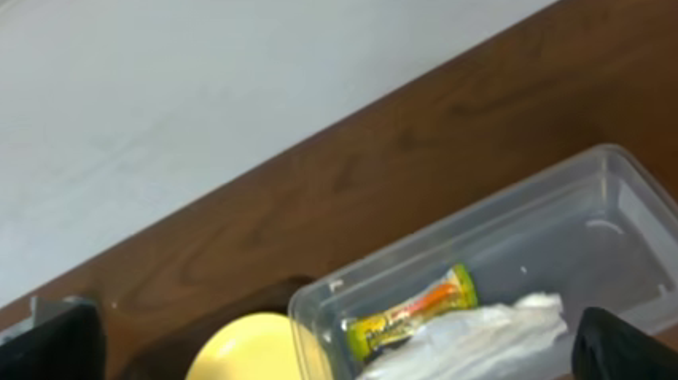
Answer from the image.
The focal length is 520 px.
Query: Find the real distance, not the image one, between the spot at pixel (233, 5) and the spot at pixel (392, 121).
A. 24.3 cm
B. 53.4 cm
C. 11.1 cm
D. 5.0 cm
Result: A
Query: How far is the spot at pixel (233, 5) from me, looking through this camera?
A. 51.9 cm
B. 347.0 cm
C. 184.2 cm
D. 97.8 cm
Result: A
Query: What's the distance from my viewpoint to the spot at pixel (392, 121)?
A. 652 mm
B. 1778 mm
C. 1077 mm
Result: A
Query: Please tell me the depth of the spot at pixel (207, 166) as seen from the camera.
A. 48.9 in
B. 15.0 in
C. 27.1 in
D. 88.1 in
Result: C
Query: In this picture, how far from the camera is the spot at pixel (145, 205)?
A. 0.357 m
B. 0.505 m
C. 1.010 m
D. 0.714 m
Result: D
